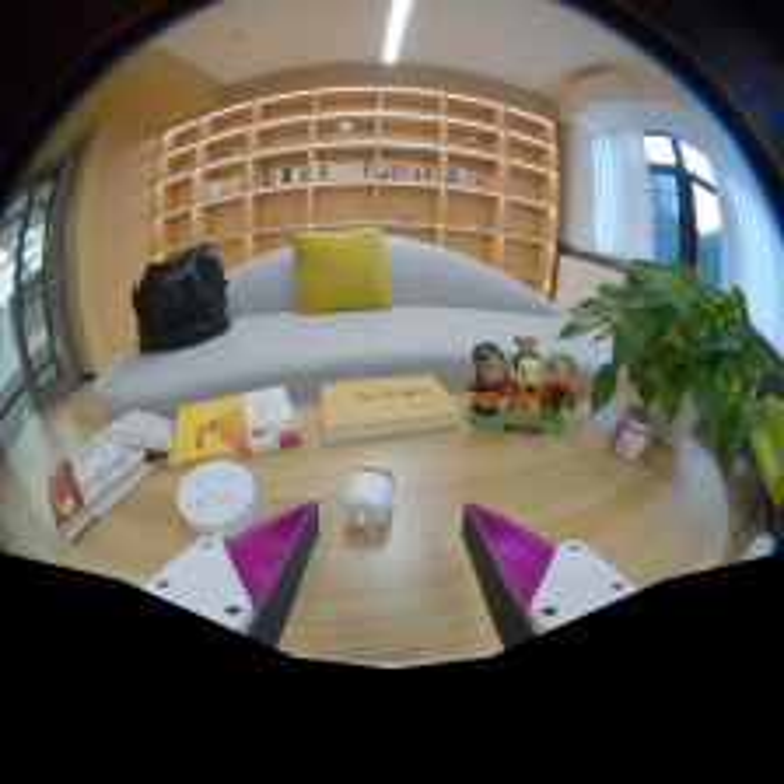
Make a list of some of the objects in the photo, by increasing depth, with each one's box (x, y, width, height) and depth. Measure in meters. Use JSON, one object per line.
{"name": "round white power strip", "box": [178, 458, 81, 81], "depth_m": 0.274}
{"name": "small tin can", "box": [609, 406, 45, 52], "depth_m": 0.359}
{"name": "yellow hardcover book", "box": [168, 385, 133, 84], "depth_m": 0.413}
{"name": "colorful cartoon figurine", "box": [536, 354, 52, 59], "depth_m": 0.426}
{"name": "colorful cartoon figurine", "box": [508, 336, 38, 80], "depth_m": 0.431}
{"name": "colorful cartoon figurine", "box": [462, 343, 46, 73], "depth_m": 0.434}
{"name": "yellow hardcover book", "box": [322, 374, 136, 67], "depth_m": 0.468}
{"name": "black leather bag", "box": [133, 242, 98, 112], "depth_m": 0.779}
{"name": "yellow pillow", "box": [290, 228, 106, 87], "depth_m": 1.164}
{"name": "light gray sofa", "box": [94, 238, 515, 182], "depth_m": 1.342}
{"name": "wooden bookshelf", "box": [154, 84, 406, 214], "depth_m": 2.283}

